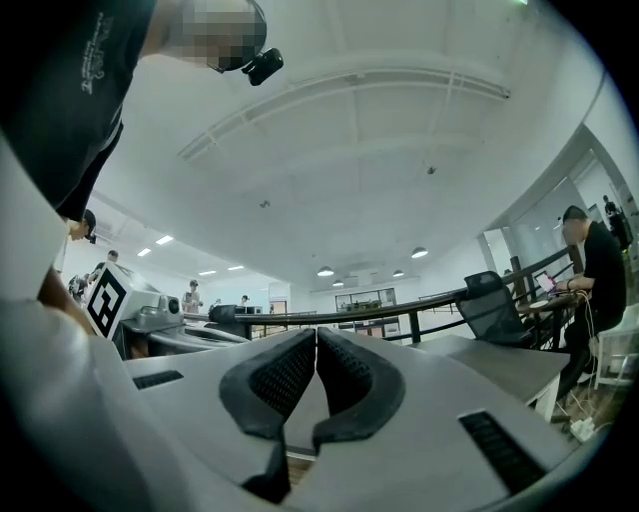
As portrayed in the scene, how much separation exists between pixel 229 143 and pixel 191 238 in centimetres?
195.3

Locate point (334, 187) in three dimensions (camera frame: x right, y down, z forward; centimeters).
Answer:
(37.1, -146.4, 321.4)

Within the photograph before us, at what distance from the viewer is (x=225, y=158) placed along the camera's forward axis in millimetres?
2140

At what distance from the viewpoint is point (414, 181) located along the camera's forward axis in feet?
9.98

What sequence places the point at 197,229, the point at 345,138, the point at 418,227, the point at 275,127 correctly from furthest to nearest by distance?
the point at 418,227 → the point at 197,229 → the point at 345,138 → the point at 275,127

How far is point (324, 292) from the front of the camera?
6.92 metres

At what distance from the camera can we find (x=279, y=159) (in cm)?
246.0

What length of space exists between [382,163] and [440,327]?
3.00 metres

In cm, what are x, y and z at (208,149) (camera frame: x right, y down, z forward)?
(-180.6, -169.0, 184.8)

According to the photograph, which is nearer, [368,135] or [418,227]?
[368,135]

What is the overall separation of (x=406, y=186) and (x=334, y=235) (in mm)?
2526

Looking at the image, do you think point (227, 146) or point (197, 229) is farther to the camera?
point (197, 229)

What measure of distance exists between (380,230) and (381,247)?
45.62 inches

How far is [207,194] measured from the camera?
2.43m

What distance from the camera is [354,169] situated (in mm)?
2812

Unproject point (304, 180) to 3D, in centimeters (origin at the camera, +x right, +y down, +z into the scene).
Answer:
(-30.3, -151.4, 297.4)

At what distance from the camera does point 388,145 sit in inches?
89.89

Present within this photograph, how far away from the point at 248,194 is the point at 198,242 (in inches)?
58.52

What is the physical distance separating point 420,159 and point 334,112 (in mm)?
2019

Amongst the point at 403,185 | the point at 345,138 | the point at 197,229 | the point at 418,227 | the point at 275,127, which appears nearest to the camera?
the point at 275,127

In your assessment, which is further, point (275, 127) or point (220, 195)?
point (220, 195)

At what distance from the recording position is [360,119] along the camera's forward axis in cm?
188.5

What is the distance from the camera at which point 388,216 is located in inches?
165.75
